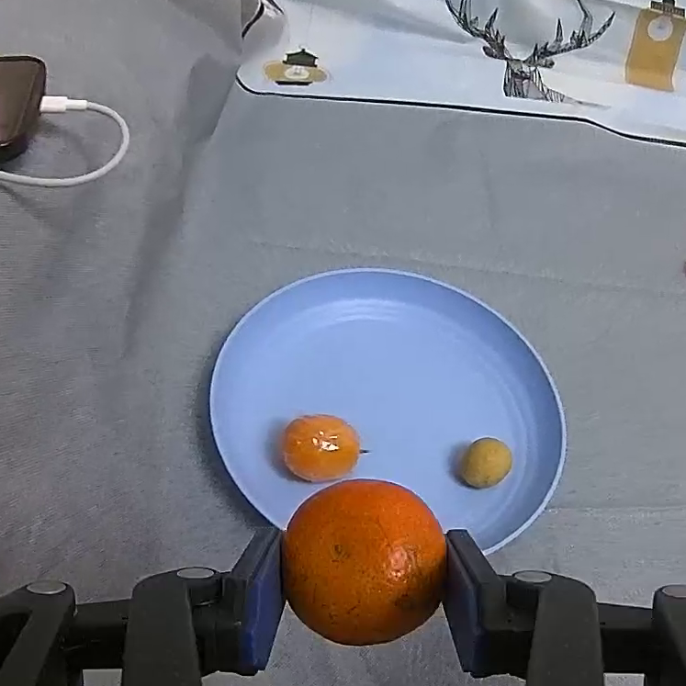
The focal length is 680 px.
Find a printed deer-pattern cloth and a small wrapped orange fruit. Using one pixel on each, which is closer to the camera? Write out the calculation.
Printed deer-pattern cloth: pixel (571, 5), depth ≈ 62.7 cm
Small wrapped orange fruit: pixel (320, 448), depth ≈ 34.2 cm
Compare the depths: 34.2 < 62.7
Closer: small wrapped orange fruit
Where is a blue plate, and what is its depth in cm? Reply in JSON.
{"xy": [378, 336], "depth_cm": 42.0}
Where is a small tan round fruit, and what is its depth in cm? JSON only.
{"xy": [486, 462], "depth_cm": 36.4}
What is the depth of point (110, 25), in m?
0.361
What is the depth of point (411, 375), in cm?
40.8
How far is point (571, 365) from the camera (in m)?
0.444
